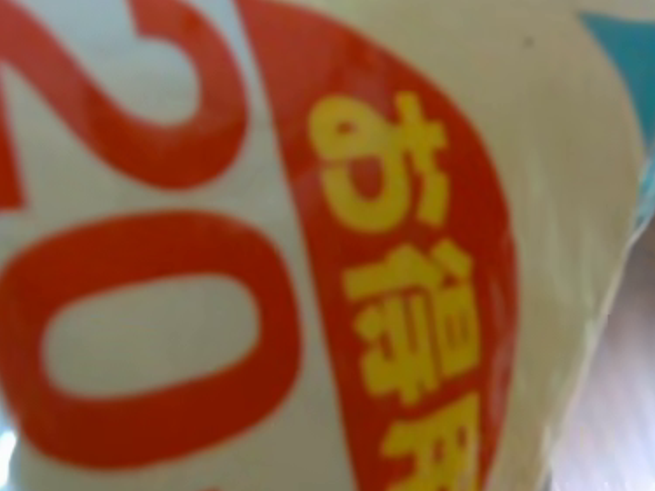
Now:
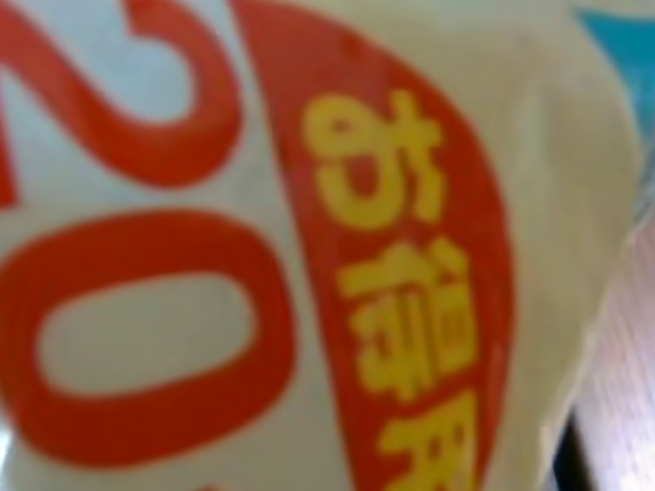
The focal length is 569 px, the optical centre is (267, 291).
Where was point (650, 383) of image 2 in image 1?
out of view
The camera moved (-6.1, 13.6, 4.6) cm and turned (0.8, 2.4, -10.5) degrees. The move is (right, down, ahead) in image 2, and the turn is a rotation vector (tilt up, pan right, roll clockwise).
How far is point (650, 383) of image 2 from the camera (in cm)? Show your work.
In image 1: out of view, so can't triangulate
Depth by eye: about 28.6 cm
